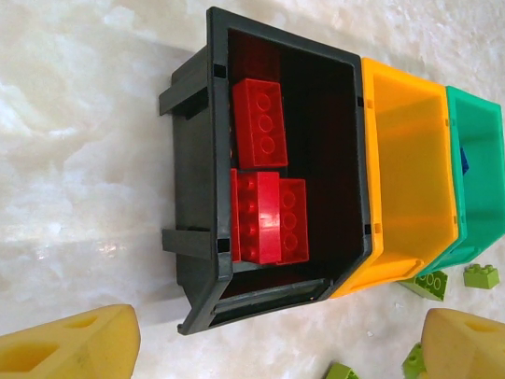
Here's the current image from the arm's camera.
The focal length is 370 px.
With the gripper as reference, the black container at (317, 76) sits to the right.
The orange-yellow bin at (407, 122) is positioned to the gripper's right.
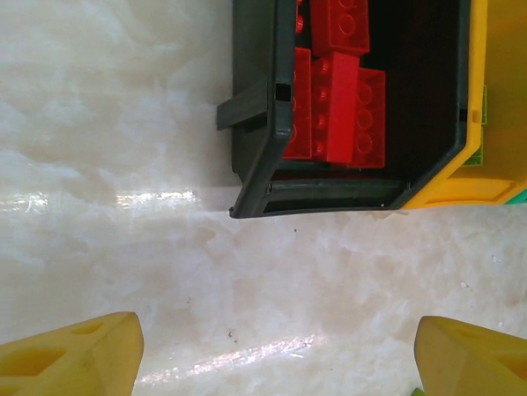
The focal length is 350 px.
With the gripper as reference, the black container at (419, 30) sits to the right.
